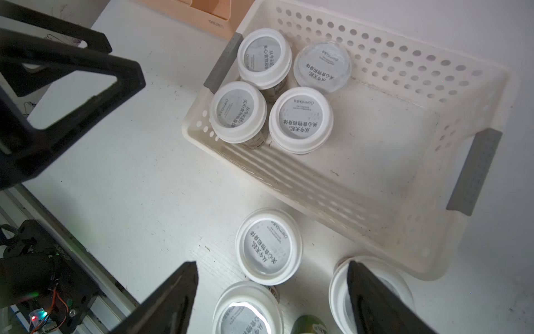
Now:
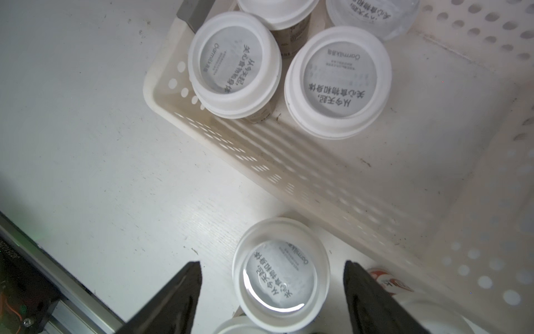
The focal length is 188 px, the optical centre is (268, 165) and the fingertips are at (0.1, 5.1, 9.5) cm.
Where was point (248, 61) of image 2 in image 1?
[246, 108]
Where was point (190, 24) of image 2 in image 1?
[211, 89]
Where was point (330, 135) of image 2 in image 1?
[298, 150]
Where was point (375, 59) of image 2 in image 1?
[320, 104]
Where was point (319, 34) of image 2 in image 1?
[287, 91]
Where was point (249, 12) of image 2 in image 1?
[246, 81]
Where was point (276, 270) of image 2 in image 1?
[265, 243]
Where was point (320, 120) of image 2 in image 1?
[290, 141]
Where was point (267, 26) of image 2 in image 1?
[257, 87]
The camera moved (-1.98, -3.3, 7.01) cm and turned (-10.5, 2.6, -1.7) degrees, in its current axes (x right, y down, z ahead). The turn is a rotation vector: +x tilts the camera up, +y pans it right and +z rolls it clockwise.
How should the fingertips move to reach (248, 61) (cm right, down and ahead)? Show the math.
Same point in image 1: (246, 108)
Lens distortion: small, but non-square pixels can throw off triangulation
Depth by eye ≈ 13.9 cm
Right of the camera ≈ -1.5 cm
Down from the camera ≈ -7.2 cm
Offset = (right, down, depth) - fingertips = (-1.5, -7.2, 13.9) - (0.1, 5.1, 9.5) = (-1.6, -12.3, 4.4) cm
Would closing now pinch that exact spot? no
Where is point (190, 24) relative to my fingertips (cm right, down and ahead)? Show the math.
Same point in image 1: (211, 89)
Lens distortion: small
Corrected for the turn = (211, 89) rotated by (10.5, -2.6, 1.7) degrees = (198, 41)
Disparity in y = 41 - 24 = 17 px
Pixels from centre = 41 - 165 = -124 px
Depth = (focal length × move down - pixels from centre × move ahead) / disparity = (188 × (-3.3) - (-124) × 7.01) / 17 = (-620.4 - (-869.24)) / 17 = 248.84 / 17 = 14.6 cm
Right of the camera ≈ -6.1 cm
Down from the camera ≈ -10.3 cm
Offset = (right, down, depth) - fingertips = (-6.1, -10.3, 14.6) - (0.1, 5.1, 9.5) = (-6.2, -15.4, 5.1) cm
Would closing now pinch that exact spot? no
